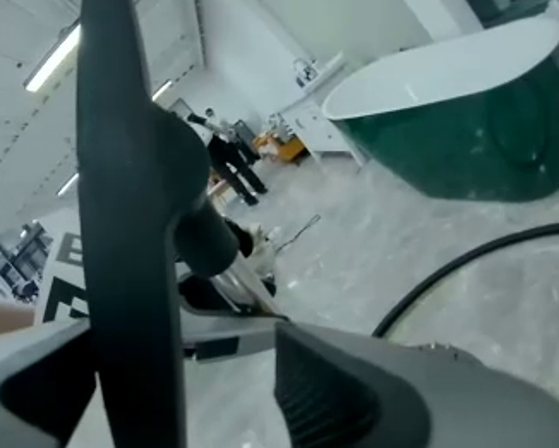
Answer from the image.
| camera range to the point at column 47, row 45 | 1.430 metres |
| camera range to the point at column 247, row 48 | 3.008 metres |
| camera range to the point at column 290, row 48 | 2.393 metres |
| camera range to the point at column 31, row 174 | 2.944 metres |
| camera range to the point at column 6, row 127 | 1.718 metres |
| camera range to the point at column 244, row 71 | 3.743 metres |
